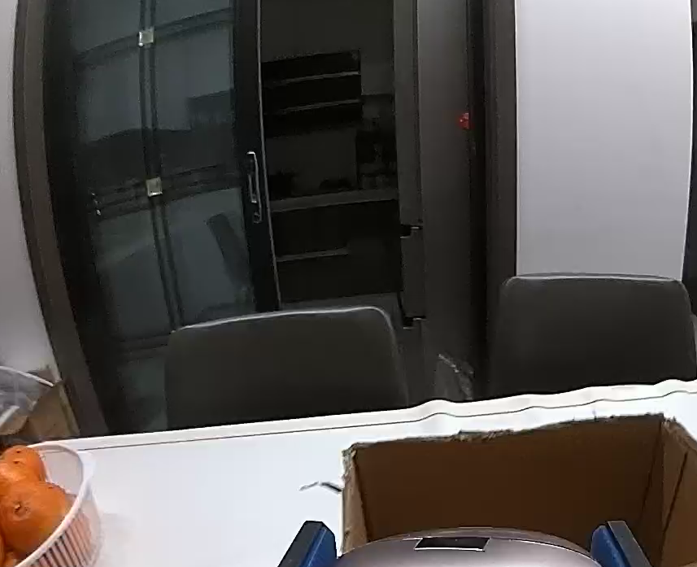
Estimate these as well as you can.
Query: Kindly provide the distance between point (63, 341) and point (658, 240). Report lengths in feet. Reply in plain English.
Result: The distance is about 6.6 ft.
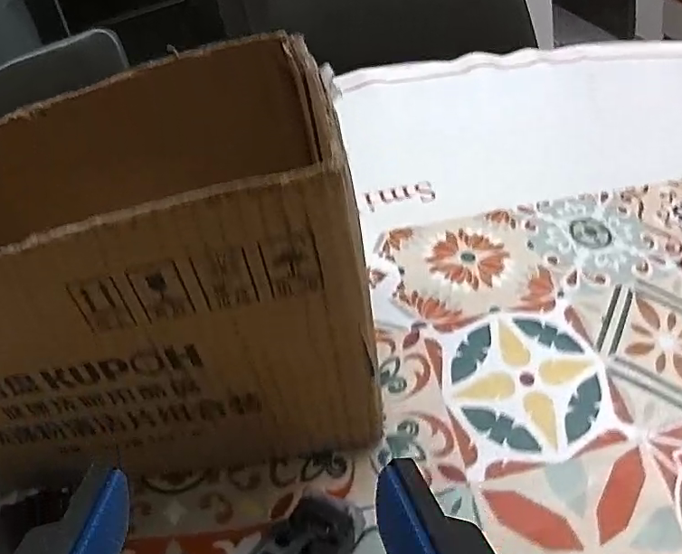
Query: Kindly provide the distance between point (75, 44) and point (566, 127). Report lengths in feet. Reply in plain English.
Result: The distance is about 1.9 ft.
